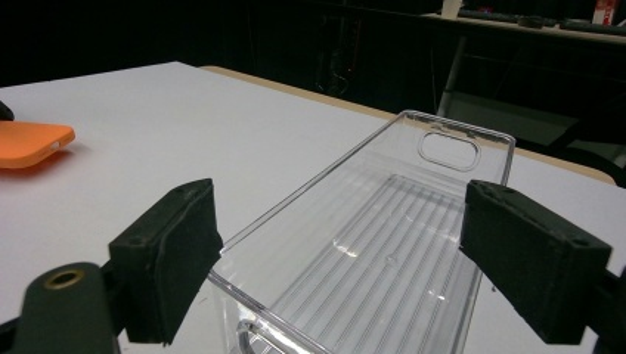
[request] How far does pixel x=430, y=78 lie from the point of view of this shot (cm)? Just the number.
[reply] 176.6
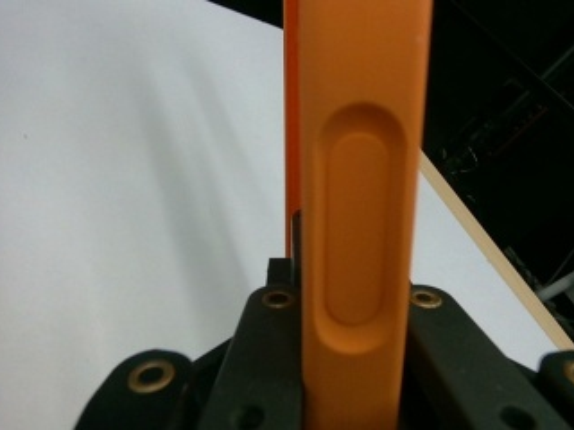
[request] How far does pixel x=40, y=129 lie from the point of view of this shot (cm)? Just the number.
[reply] 23.0
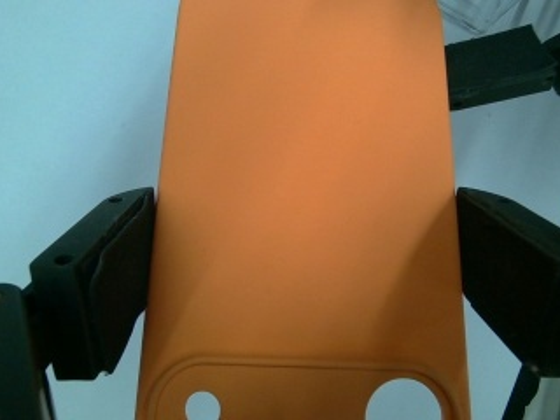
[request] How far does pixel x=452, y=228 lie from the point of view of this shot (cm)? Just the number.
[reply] 8.8
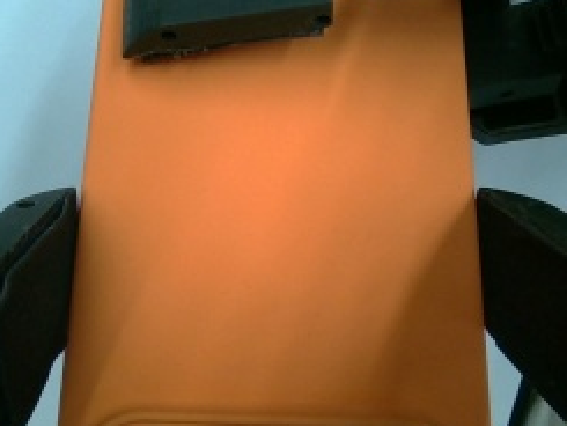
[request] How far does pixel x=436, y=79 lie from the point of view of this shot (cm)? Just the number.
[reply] 9.5
